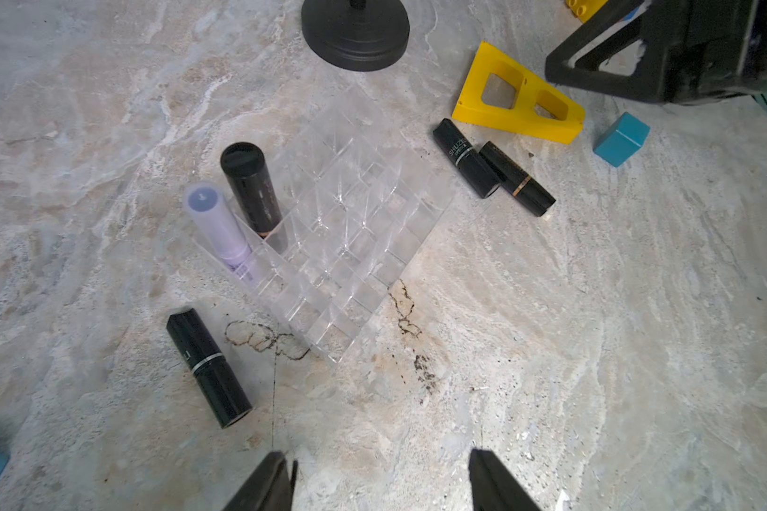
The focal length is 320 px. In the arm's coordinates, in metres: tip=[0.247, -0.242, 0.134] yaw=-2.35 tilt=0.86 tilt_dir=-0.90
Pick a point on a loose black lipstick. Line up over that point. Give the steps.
Loose black lipstick: at (208, 362)
Going straight down, the gripper lands at: (354, 442)
Offset right in the picture ≈ -0.094 m
Offset up in the picture ≈ 0.044 m
Picture right, in the arm's axes = (cos(yaw), sin(yaw)) = (cos(-2.35), sin(-2.35)) = (-0.703, -0.711)
Picture up, in the arm's axes = (-sin(yaw), cos(yaw)) = (0.711, -0.703)
Move = offset right × picture right + offset up × picture up = -0.094 × (-0.703, -0.711) + 0.044 × (0.711, -0.703) = (0.097, 0.036) m
Target = tip + move = (0.247, -0.242) + (0.097, 0.036) = (0.344, -0.206) m
Length of the move = √(0.097² + 0.036²) = 0.103 m
Lined up before moving (within 0.02 m)? 0.103 ≥ 0.02, so no
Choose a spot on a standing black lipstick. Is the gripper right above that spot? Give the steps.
Standing black lipstick: at (252, 190)
Going straight down, the gripper lands at: (354, 442)
Offset right in the picture ≈ -0.060 m
Offset up in the picture ≈ 0.114 m
Picture right, in the arm's axes = (cos(yaw), sin(yaw)) = (cos(-2.35), sin(-2.35)) = (-0.703, -0.711)
Picture up, in the arm's axes = (-sin(yaw), cos(yaw)) = (0.711, -0.703)
Move = offset right × picture right + offset up × picture up = -0.060 × (-0.703, -0.711) + 0.114 × (0.711, -0.703) = (0.123, -0.037) m
Target = tip + move = (0.247, -0.242) + (0.123, -0.037) = (0.370, -0.279) m
Length of the move = √(0.123² + (-0.037)²) = 0.128 m
Lined up (within 0.02 m)? 0.128 ≥ 0.02, so no
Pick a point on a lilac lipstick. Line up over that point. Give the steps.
Lilac lipstick: at (219, 230)
Going straight down, the gripper lands at: (354, 442)
Offset right in the picture ≈ -0.073 m
Offset up in the picture ≈ 0.092 m
Picture right, in the arm's axes = (cos(yaw), sin(yaw)) = (cos(-2.35), sin(-2.35)) = (-0.703, -0.711)
Picture up, in the arm's axes = (-sin(yaw), cos(yaw)) = (0.711, -0.703)
Move = offset right × picture right + offset up × picture up = -0.073 × (-0.703, -0.711) + 0.092 × (0.711, -0.703) = (0.117, -0.013) m
Target = tip + move = (0.247, -0.242) + (0.117, -0.013) = (0.364, -0.255) m
Length of the move = √(0.117² + (-0.013)²) = 0.118 m
Lined up before moving (within 0.02 m)? 0.118 ≥ 0.02, so no
